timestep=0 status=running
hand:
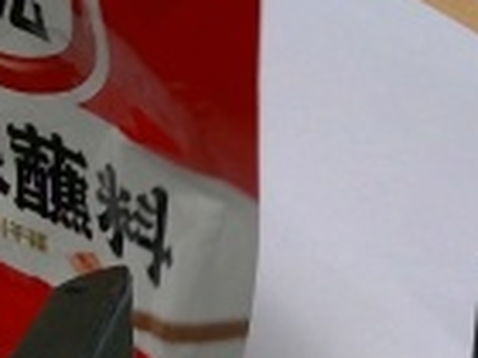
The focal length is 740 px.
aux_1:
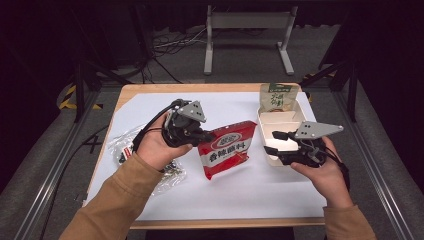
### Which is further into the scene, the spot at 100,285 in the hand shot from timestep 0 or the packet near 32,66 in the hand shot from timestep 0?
the packet near 32,66 in the hand shot from timestep 0

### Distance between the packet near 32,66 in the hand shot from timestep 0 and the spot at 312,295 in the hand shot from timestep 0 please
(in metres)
around 0.190 m

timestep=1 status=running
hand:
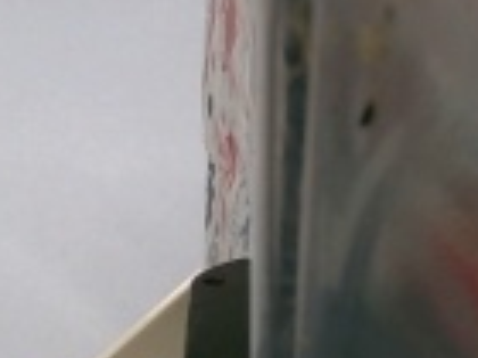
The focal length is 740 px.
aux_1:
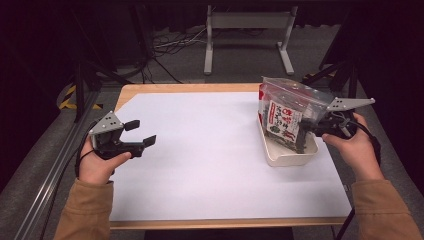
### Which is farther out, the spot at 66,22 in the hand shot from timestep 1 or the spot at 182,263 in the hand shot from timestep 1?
the spot at 66,22 in the hand shot from timestep 1

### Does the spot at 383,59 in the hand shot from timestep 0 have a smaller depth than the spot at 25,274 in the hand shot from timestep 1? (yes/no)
no

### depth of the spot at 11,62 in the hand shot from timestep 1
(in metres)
around 0.408 m

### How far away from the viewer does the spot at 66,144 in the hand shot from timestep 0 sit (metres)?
around 0.168 m

